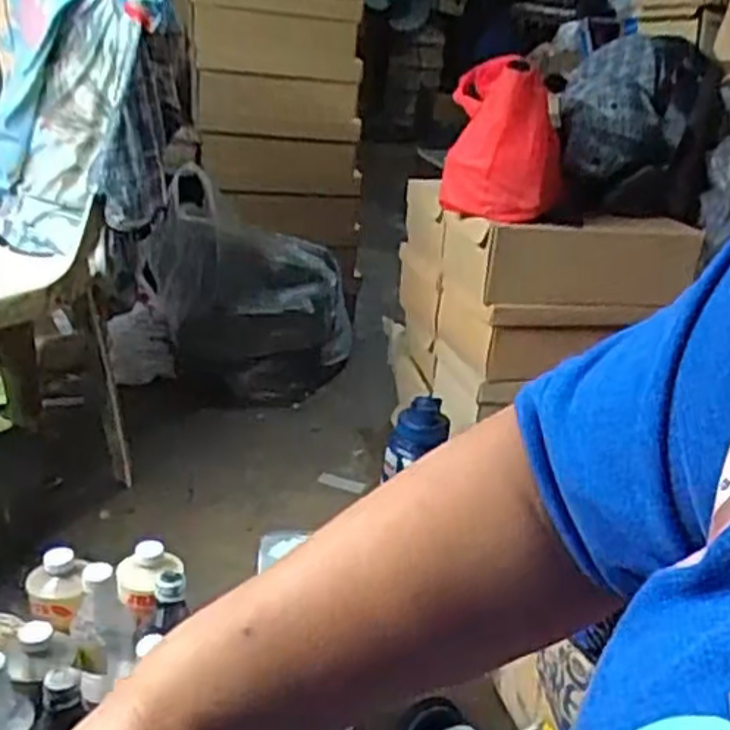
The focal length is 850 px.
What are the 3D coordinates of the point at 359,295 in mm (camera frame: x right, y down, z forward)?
(-13, -168, 2099)

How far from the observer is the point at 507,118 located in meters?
1.02

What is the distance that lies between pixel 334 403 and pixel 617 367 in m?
1.28

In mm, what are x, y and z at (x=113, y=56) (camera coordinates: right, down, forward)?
(-311, -383, 1100)

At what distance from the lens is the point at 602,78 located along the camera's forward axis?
1.13 metres

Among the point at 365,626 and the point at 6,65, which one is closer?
the point at 365,626

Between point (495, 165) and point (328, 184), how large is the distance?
941mm

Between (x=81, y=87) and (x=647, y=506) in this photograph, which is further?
(x=81, y=87)

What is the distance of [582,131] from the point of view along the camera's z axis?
107.5 centimetres

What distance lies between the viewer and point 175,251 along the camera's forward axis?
1.60 metres

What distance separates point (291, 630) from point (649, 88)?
1.00 meters

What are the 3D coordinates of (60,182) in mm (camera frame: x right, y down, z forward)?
(-408, -244, 1187)

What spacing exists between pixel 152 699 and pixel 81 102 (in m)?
1.04

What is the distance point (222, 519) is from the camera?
4.289 feet

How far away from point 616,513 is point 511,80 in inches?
31.07

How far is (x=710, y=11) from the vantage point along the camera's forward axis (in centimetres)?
113.7

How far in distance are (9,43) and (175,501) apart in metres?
0.71

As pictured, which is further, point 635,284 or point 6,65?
point 6,65

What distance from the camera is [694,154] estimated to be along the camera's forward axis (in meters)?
1.14

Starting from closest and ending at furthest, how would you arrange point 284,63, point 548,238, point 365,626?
point 365,626 → point 548,238 → point 284,63

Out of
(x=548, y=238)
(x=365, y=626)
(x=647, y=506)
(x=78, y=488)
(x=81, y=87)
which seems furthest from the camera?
(x=78, y=488)

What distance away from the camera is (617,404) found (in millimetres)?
296

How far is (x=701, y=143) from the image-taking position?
1.13m
